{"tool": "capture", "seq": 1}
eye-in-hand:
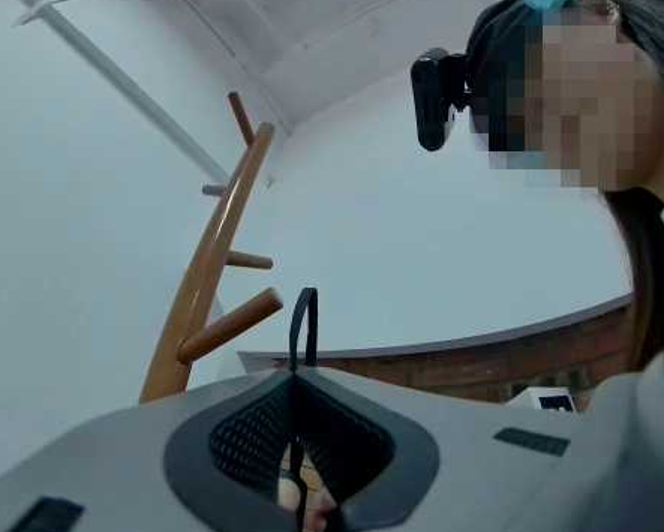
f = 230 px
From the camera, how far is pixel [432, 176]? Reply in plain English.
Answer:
The distance between the lens and pixel [432, 176] is 678mm.
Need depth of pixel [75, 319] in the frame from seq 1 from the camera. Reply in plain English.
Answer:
Seen from the camera, pixel [75, 319] in the frame from seq 1 lies at a depth of 332mm.
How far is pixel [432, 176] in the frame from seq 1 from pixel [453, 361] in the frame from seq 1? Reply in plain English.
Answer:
Pixel [453, 361] in the frame from seq 1 lies at a distance from pixel [432, 176] in the frame from seq 1 of about 530mm.
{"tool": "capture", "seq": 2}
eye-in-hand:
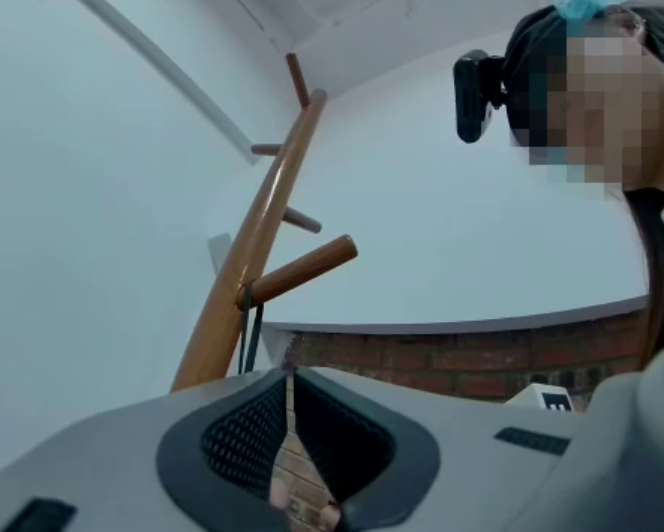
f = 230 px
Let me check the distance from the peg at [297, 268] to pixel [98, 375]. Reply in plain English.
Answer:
The peg at [297, 268] and pixel [98, 375] are 649mm apart.
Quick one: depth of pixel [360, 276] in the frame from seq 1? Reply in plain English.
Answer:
Pixel [360, 276] in the frame from seq 1 has a depth from the camera of 604mm.
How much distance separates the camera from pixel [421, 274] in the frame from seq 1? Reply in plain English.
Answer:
The range from the camera to pixel [421, 274] in the frame from seq 1 is 529mm.
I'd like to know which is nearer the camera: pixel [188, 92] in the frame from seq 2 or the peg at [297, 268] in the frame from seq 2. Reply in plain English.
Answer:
Looking at pixel [188, 92] in the frame from seq 2 and the peg at [297, 268] in the frame from seq 2, what sits nearer the lens is the peg at [297, 268] in the frame from seq 2.
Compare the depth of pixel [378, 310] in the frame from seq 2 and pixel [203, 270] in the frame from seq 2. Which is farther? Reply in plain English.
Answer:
Of the two, pixel [378, 310] in the frame from seq 2 and pixel [203, 270] in the frame from seq 2, the farther is pixel [203, 270] in the frame from seq 2.
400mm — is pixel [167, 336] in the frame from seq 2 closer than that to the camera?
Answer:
no
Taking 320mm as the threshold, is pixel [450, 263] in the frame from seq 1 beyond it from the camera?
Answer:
yes
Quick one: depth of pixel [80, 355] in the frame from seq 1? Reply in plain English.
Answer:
Pixel [80, 355] in the frame from seq 1 appears at a camera distance of 323mm.
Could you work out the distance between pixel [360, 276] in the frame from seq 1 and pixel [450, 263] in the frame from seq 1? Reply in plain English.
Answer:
Measured point to point, pixel [360, 276] in the frame from seq 1 and pixel [450, 263] in the frame from seq 1 are 221mm apart.
